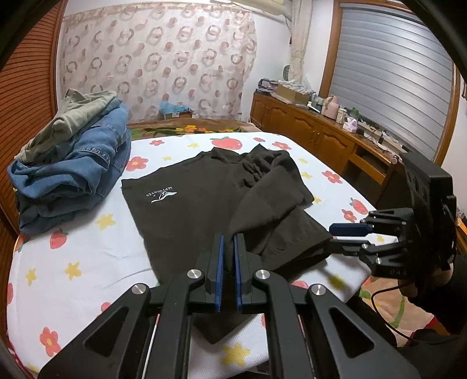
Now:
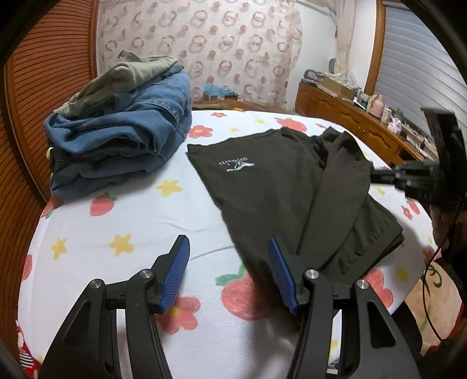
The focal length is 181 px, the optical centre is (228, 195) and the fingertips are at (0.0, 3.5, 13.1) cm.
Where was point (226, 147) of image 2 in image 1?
[155, 178]
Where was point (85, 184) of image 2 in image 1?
[44, 222]
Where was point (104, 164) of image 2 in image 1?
[55, 205]
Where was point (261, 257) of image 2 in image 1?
[171, 277]
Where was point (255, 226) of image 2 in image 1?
[169, 251]
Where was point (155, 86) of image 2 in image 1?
[90, 130]
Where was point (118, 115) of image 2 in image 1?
[60, 165]
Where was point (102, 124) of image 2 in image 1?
[49, 172]
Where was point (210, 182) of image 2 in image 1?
[136, 214]
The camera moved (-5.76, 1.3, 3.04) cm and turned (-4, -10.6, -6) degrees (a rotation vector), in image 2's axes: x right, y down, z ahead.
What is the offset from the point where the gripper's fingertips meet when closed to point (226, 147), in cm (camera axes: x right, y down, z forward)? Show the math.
Match in image 1: (155, 178)
Lens distortion: too large to triangulate
Estimated depth: about 25.5 cm
Right of the camera: about -0.4 cm
Down from the camera: about -6.9 cm
Offset = (right, down, depth) - fingertips = (-0.4, -6.9, 25.5) - (0.0, 3.5, 13.1) = (-0.4, -10.4, 12.4) cm
Would closing now pinch that exact spot? no
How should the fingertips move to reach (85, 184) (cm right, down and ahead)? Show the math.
Match in image 1: (44, 222)
Lens distortion: too large to triangulate
Estimated depth: about 16.3 cm
Right of the camera: about -16.9 cm
Down from the camera: about -1.3 cm
Offset = (right, down, depth) - fingertips = (-16.9, -1.3, 16.3) - (0.0, 3.5, 13.1) = (-16.9, -4.8, 3.2) cm
Would closing now pinch that exact spot? no
